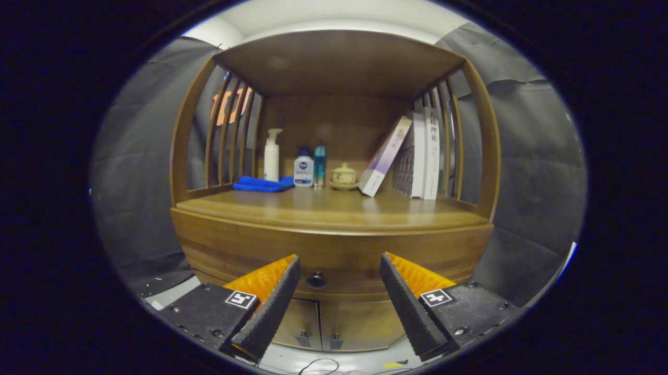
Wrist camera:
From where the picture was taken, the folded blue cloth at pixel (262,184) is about 0.398 metres away.
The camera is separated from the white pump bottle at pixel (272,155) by 0.454 metres.
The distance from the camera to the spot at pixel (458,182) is 0.277 metres.
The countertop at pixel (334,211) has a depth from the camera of 0.252 metres.
